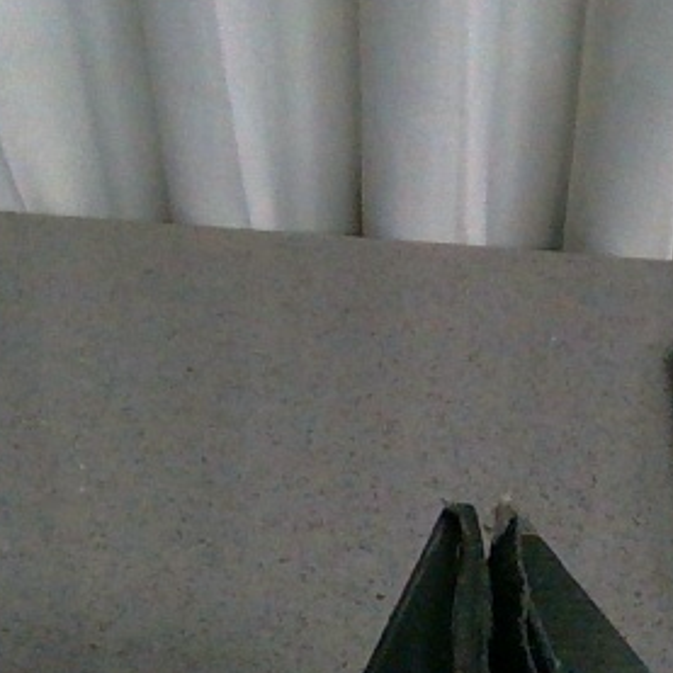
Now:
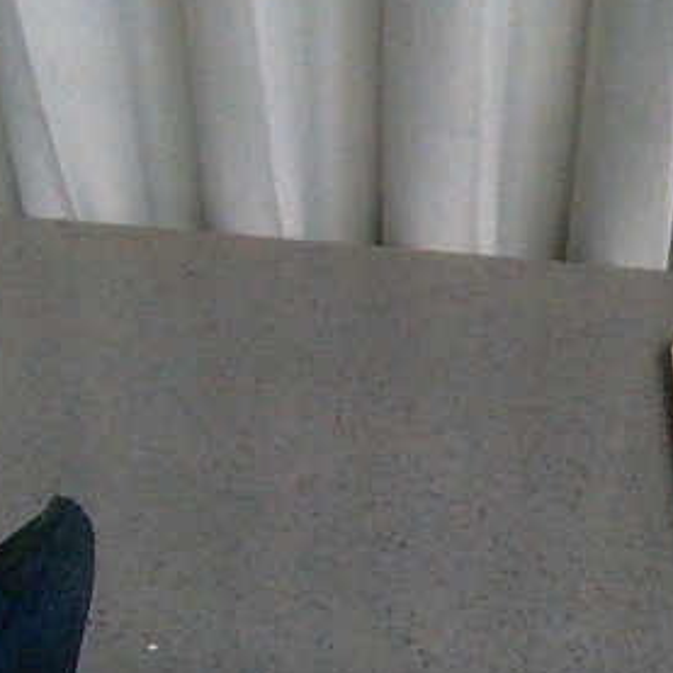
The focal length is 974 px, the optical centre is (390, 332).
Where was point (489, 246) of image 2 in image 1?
[478, 233]
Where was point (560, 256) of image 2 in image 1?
[556, 242]
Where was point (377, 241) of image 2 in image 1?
[356, 229]
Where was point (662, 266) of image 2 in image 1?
[668, 254]
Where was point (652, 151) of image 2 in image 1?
[657, 133]
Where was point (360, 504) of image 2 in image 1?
[333, 546]
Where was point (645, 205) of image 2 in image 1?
[648, 191]
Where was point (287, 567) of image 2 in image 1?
[248, 627]
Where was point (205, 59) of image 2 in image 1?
[159, 35]
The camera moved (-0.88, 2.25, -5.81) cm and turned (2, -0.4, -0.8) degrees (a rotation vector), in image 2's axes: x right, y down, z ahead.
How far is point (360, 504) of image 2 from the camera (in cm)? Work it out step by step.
Same point in image 1: (333, 546)
Lens distortion: small
Without the rotation = (333, 546) rotated by (-2, 0.4, 0.8) degrees = (336, 581)
Parallax in y = 581 - 504 = 77 px
Pixels from centre = 581 - 332 = 249 px
Depth = (focal length × move down - pixels from centre × move ahead) / parallax = (974 × 2.25 - 249 × (-5.81)) / 77 = (2191.5 - (-1446.69)) / 77 = 3638.19 / 77 = 47.2 cm
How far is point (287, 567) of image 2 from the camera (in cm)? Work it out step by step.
Same point in image 1: (248, 627)
Lens distortion: small
Without the rotation = (248, 627) rotated by (-2, 0.4, 0.8) degrees = (249, 662)
Parallax in y = 662 - 567 = 95 px
Pixels from centre = 662 - 332 = 330 px
Depth = (focal length × move down - pixels from centre × move ahead) / parallax = (974 × 2.25 - 330 × (-5.81)) / 95 = (2191.5 - (-1917.3)) / 95 = 4108.8 / 95 = 43.3 cm
